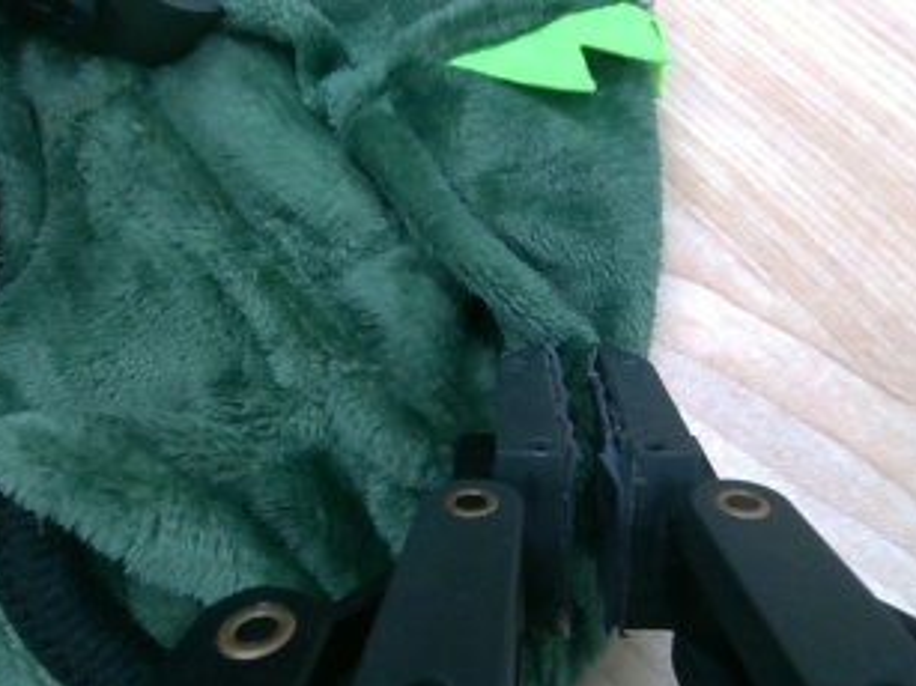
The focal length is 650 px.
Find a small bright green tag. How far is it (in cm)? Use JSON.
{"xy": [535, 61], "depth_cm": 10.1}
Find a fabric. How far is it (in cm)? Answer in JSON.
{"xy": [311, 216], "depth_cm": 10.0}
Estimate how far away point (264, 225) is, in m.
0.100
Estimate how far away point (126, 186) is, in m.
0.099
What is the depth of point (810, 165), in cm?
13.1
